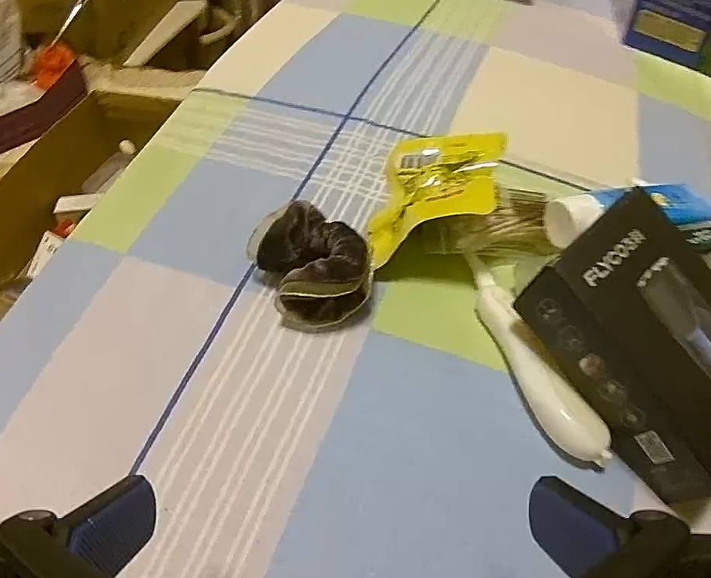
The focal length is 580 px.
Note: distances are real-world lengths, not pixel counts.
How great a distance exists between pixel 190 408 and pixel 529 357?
0.159 metres

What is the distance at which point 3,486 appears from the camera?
215 millimetres

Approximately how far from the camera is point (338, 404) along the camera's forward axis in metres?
0.255

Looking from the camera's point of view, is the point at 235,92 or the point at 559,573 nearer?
the point at 559,573

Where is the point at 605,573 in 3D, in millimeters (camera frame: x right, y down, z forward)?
(37, 41, 71)

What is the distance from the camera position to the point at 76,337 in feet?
0.888

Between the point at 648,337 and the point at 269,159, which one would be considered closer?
the point at 648,337

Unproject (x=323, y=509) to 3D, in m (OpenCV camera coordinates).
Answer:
(-0.013, 0.090, 0.223)

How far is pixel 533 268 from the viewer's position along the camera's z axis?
316 mm

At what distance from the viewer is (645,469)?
0.229m

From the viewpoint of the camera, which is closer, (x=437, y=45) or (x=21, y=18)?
(x=437, y=45)

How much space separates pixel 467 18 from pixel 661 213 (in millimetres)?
368

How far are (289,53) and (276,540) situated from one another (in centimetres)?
38.8

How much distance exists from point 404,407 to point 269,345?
0.072 meters

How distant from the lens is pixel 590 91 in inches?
17.86

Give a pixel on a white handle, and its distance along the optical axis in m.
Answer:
(541, 381), 0.251 m

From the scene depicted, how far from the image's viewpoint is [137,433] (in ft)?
0.784

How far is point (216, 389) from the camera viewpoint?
257 millimetres
